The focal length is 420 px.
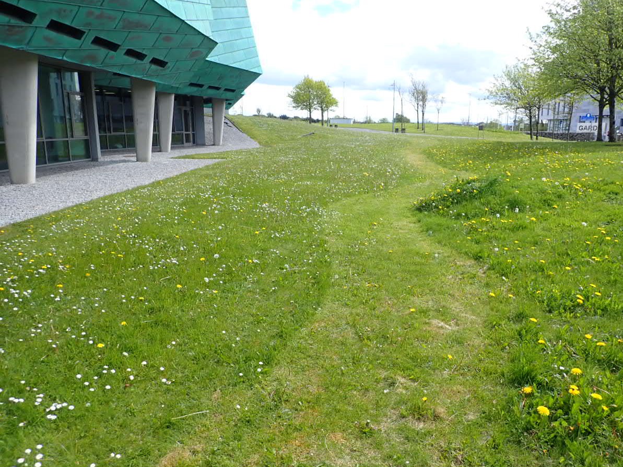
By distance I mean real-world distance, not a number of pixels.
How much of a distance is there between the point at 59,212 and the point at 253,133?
38171 mm

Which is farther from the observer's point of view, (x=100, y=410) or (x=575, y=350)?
(x=575, y=350)

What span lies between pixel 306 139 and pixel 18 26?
105 ft

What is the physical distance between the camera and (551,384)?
4102mm

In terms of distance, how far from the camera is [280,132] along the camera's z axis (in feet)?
164

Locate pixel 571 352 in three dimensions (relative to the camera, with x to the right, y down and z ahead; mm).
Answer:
(2829, 1301, 4590)

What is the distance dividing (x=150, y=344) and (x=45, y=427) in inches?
56.3

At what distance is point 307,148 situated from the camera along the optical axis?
31.5 metres

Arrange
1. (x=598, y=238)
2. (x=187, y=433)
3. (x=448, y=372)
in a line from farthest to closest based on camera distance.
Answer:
(x=598, y=238) > (x=448, y=372) > (x=187, y=433)

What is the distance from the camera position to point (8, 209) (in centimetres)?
1191

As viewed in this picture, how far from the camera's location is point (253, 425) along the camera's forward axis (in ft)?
12.6

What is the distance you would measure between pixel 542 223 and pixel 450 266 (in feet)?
8.98

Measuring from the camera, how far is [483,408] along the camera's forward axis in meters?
3.95

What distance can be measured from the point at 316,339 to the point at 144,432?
2.24 m

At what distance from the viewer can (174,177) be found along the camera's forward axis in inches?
714

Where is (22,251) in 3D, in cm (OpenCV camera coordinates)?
(-544, 33, 795)

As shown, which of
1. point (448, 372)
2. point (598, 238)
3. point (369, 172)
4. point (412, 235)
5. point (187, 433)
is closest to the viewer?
point (187, 433)

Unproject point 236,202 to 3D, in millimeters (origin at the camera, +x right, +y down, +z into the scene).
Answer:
(-2167, -894, 12242)

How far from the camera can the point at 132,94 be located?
2422 cm

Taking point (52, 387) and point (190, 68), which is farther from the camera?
point (190, 68)

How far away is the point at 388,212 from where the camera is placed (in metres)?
11.9

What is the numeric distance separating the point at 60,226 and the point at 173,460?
8.20 m
